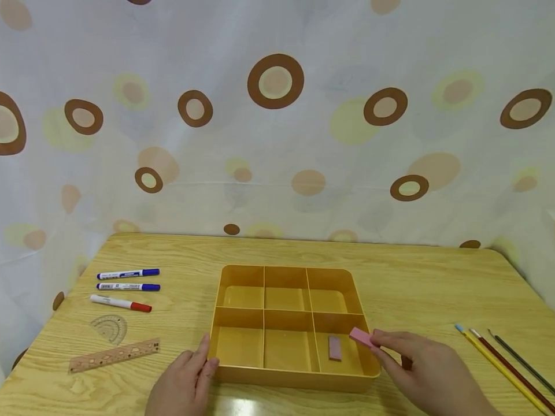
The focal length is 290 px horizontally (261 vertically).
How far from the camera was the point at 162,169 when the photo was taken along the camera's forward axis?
0.626 metres

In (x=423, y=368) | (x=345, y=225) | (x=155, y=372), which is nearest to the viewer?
(x=423, y=368)

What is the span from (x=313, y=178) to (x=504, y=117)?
0.343 m

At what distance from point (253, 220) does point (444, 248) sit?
0.472 m

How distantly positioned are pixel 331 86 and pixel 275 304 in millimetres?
477

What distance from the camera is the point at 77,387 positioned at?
1.429 ft

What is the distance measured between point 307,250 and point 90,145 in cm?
56.3

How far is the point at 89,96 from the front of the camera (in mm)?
491

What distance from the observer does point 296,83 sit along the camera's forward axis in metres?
0.525

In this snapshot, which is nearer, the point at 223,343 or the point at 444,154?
the point at 223,343

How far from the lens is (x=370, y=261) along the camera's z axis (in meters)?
0.718

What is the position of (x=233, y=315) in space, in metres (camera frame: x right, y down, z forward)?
(-0.088, 0.236, 0.559)

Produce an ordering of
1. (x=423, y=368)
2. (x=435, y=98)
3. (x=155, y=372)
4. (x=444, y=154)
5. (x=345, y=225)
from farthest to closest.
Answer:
1. (x=345, y=225)
2. (x=444, y=154)
3. (x=435, y=98)
4. (x=155, y=372)
5. (x=423, y=368)

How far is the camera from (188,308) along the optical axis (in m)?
0.579

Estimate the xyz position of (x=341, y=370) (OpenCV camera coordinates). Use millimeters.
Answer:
(104, 301, 497)

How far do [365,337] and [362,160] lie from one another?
1.230 feet

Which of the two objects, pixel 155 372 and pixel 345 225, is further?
pixel 345 225

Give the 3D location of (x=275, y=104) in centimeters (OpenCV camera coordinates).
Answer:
(-0.5, -21.5, 54.5)

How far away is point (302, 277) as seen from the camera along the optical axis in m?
0.577

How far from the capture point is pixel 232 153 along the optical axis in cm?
61.1

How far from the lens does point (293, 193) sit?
2.251ft

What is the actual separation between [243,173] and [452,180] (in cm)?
43.6

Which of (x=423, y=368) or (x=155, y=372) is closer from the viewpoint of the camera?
(x=423, y=368)
